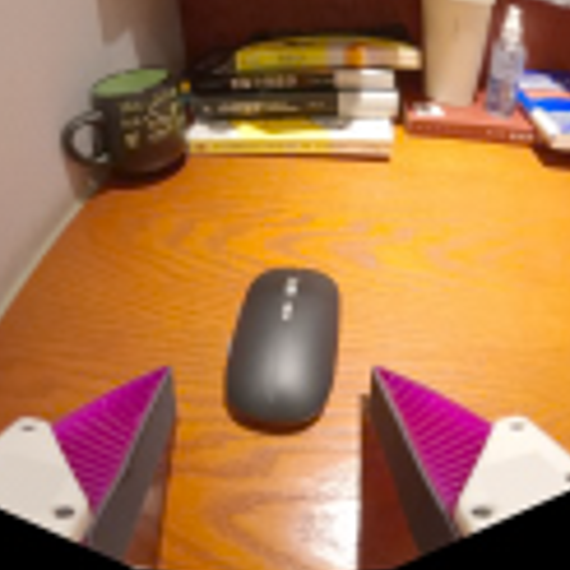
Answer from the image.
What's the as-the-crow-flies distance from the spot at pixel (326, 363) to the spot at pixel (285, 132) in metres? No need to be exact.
0.26 m
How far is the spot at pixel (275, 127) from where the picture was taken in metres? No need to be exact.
0.40 m
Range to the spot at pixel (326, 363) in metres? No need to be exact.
0.22 m
